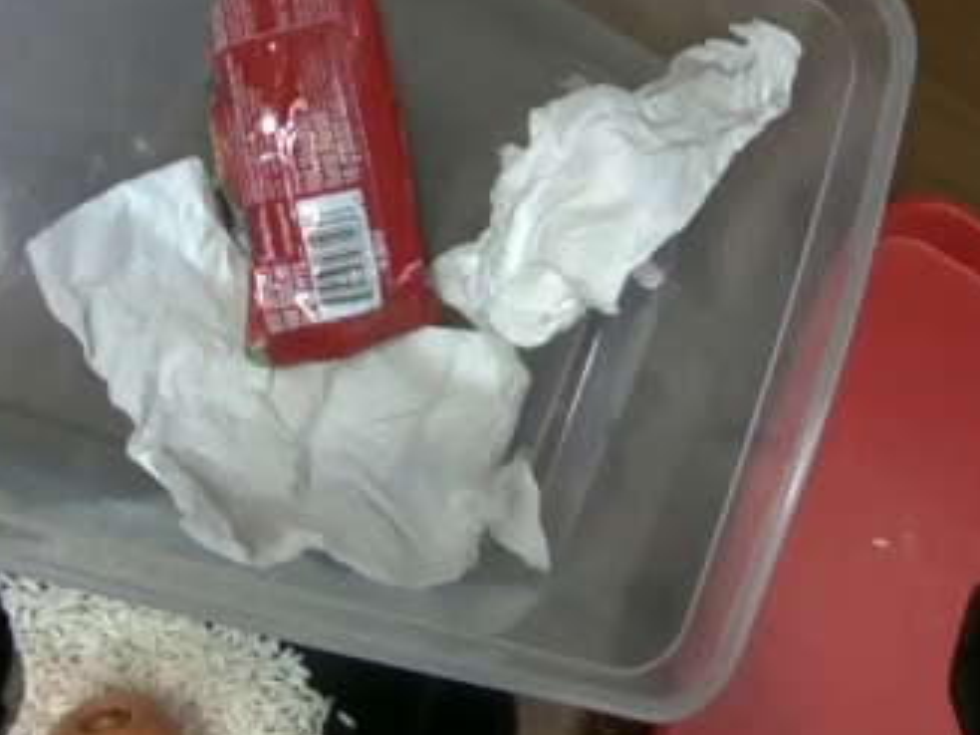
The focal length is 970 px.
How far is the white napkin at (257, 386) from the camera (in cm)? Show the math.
Real size ≈ 16.4 cm
Edges: (29, 250), (547, 559)
Size in pixels = √((547 - 29)² + (559 - 250)²) = 603 px
Depth = focal length · real size / size in pixels = 970 · 16.4 / 603 = 26.4 cm
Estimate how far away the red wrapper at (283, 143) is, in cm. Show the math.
Real size ≈ 4.8 cm
Edges: (216, 157), (398, 120)
Size in pixels = √((398 - 216)² + (157 - 120)²) = 186 px
Depth = focal length · real size / size in pixels = 970 · 4.8 / 186 = 25.0 cm
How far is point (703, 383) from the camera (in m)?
0.269
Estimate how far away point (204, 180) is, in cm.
25.1
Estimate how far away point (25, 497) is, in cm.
25.2
